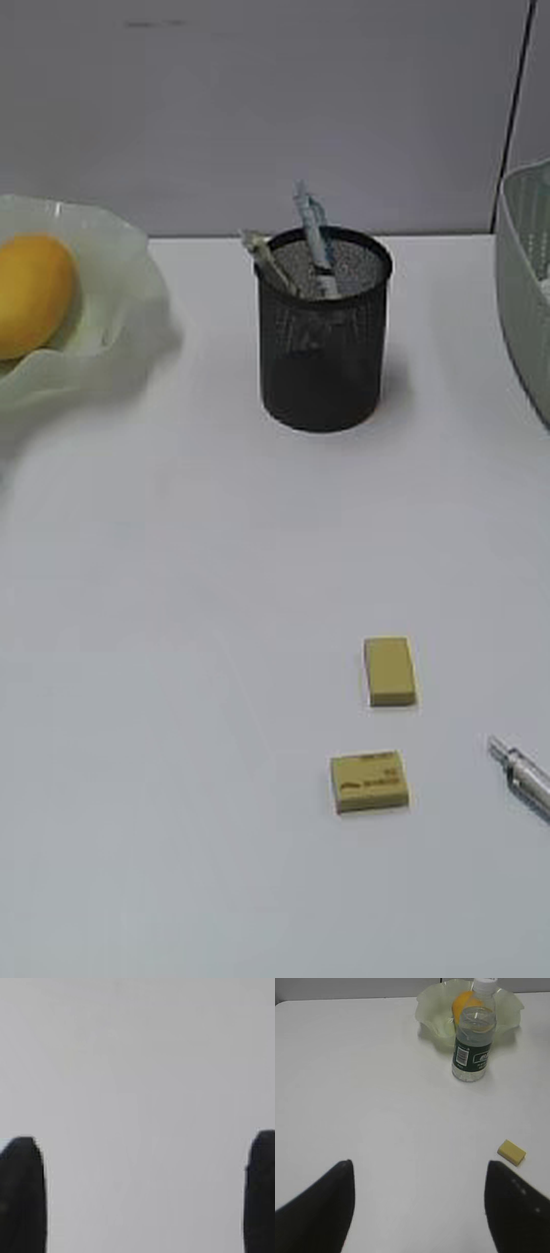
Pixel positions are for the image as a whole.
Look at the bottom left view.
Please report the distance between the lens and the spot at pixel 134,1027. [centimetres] Around 43.2 cm.
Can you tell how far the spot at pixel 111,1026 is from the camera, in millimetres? It's roughly 433 mm from the lens.
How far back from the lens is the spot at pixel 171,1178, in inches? The depth is 14.8 in.
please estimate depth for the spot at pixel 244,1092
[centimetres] Looks like 40.3 cm.
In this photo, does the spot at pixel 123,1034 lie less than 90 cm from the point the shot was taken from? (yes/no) yes
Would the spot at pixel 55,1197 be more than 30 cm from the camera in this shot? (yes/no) yes
